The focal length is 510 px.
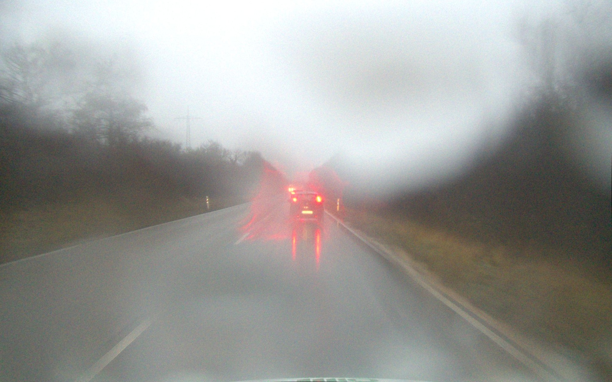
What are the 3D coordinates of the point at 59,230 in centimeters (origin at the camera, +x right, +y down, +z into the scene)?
(-882, 144, 1802)

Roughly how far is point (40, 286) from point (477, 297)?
654 centimetres

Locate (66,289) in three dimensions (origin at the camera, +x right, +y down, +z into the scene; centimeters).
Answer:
(-369, 146, 776)

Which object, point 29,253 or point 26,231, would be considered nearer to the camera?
point 29,253

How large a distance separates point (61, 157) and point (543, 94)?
1959cm

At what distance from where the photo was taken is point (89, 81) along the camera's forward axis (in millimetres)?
38177

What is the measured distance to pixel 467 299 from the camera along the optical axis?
24.5ft

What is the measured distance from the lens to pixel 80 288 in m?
7.89

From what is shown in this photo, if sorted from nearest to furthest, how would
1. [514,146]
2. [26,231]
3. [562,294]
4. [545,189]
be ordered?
[562,294] < [545,189] < [26,231] < [514,146]

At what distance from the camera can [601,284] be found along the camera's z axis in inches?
394

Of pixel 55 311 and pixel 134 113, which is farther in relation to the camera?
pixel 134 113

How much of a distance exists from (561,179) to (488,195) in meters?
3.32

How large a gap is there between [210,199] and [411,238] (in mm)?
22457

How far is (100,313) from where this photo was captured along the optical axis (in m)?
6.27

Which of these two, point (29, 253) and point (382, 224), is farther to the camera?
point (382, 224)

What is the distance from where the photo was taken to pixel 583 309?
6.70m

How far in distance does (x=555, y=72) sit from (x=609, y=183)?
8345mm

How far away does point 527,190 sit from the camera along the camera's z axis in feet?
57.6

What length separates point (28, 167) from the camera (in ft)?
64.2

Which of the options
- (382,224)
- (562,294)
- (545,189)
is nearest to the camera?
(562,294)

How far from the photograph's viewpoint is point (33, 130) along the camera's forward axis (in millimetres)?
19099

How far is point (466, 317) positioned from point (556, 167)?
10.4 meters

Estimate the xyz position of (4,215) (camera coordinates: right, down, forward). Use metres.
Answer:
(-9.90, 0.84, 16.63)
